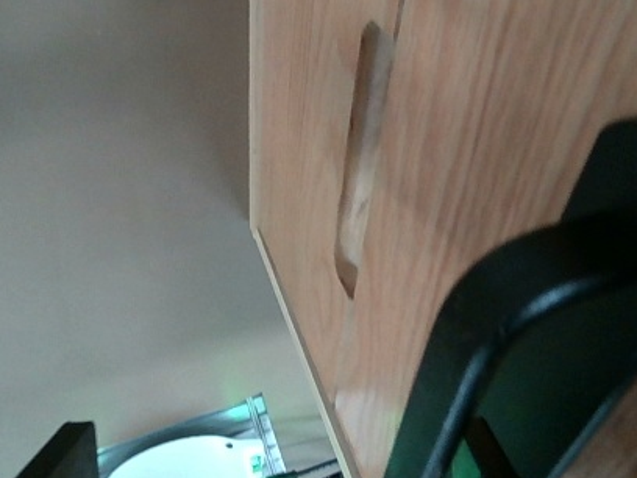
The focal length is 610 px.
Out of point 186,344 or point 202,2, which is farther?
point 186,344

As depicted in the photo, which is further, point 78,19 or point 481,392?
point 78,19

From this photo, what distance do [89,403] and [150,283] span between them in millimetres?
150

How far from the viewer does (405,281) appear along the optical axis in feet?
0.711

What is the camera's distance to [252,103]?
0.370 metres

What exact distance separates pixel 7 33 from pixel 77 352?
263 mm

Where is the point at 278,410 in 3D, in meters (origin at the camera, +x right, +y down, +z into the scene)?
(-0.042, 0.177, 0.639)

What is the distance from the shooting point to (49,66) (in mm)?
316

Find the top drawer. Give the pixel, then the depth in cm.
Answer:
(595, 27), 11.3 cm

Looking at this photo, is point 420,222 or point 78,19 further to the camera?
point 78,19

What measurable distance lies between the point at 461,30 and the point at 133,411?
49.8 centimetres

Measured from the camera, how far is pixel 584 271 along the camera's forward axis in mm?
105

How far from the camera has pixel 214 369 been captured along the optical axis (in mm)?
553

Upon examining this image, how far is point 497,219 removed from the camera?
0.516 ft

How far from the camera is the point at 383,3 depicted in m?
0.192

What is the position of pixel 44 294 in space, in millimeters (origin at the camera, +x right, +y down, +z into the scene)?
(-192, 38, 424)

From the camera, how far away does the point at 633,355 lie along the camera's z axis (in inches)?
4.59

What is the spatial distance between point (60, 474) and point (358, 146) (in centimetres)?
15.2
